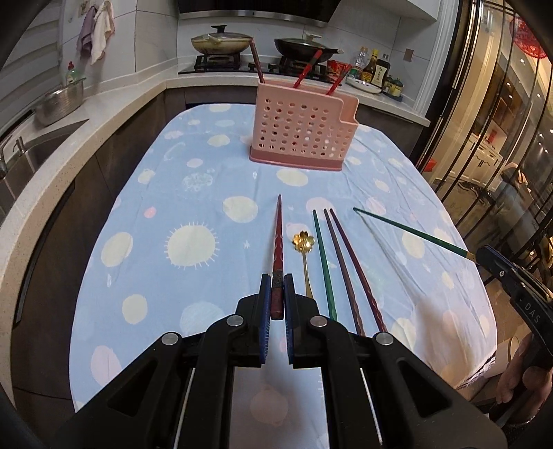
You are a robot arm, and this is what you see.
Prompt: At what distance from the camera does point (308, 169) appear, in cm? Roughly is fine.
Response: It's 39 centimetres away.

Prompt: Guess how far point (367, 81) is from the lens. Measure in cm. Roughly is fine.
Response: It's roughly 102 centimetres from the lens.

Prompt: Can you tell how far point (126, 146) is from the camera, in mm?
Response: 475 millimetres or so.

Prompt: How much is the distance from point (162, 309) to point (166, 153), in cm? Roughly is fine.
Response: Somewhere around 30 centimetres.

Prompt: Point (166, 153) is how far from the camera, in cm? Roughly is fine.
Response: The camera is 36 centimetres from point (166, 153).

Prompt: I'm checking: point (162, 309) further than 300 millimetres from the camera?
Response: No

